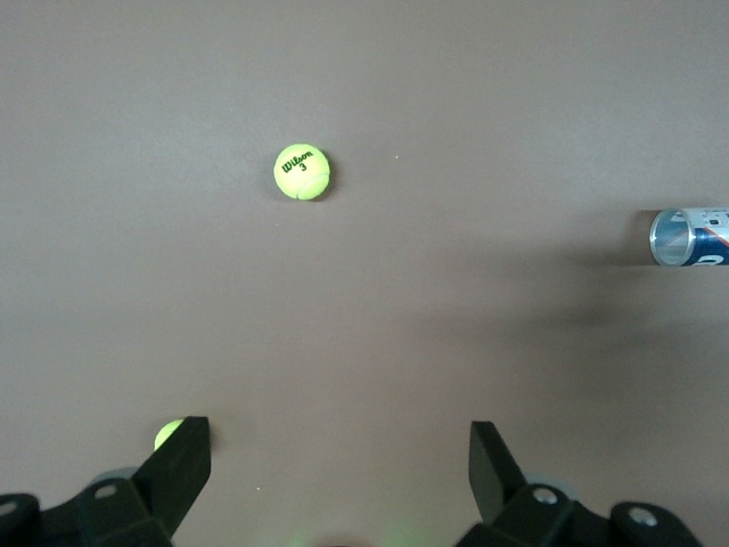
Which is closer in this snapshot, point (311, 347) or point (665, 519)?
point (665, 519)

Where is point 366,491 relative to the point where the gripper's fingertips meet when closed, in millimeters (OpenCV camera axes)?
(8, 259, 498)

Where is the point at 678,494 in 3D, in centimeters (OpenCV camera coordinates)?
(46.3, 32.1, 65.3)

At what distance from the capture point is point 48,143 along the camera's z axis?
22.92 inches

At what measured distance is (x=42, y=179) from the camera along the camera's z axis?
23.25 inches

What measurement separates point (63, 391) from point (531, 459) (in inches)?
27.40

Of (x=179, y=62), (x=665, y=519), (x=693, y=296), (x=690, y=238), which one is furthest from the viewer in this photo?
(x=693, y=296)

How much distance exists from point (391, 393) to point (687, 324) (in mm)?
426

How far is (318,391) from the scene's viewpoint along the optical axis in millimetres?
636

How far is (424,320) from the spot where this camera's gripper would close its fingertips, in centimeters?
46.0

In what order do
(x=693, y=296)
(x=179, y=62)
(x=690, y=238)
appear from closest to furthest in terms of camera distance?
1. (x=690, y=238)
2. (x=179, y=62)
3. (x=693, y=296)

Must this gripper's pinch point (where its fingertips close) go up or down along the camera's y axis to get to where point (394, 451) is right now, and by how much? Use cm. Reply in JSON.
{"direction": "down", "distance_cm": 19.4}

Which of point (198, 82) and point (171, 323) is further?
point (171, 323)

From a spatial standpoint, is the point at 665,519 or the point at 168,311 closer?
the point at 665,519

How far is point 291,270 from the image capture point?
23.91 inches

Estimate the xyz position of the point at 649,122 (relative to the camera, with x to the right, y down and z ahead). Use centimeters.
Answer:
(36.5, -20.2, 56.7)

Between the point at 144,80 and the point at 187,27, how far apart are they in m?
0.087

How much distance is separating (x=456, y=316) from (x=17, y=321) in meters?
0.623

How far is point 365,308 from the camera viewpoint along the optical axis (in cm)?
61.4

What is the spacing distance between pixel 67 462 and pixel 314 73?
0.671 m

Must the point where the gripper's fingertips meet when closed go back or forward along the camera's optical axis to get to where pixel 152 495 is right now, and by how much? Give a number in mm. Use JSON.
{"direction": "back", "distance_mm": 48}

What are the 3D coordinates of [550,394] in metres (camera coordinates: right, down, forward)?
(0.262, 0.167, 0.631)

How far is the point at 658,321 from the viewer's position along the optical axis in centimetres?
61.1

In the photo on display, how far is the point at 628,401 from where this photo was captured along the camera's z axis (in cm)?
63.1

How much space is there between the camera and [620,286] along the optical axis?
60.4 cm

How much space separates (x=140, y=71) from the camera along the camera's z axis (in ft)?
1.856

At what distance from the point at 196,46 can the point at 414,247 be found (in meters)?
0.382
